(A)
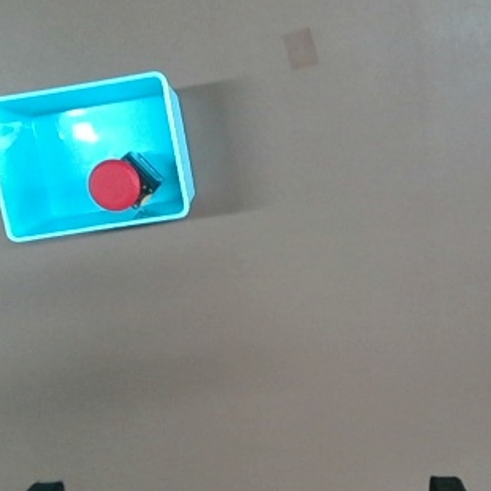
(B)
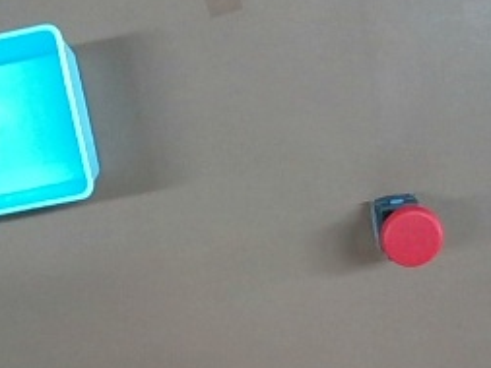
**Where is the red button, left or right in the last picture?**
Right.

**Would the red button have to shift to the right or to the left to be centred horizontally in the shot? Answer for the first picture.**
Right.

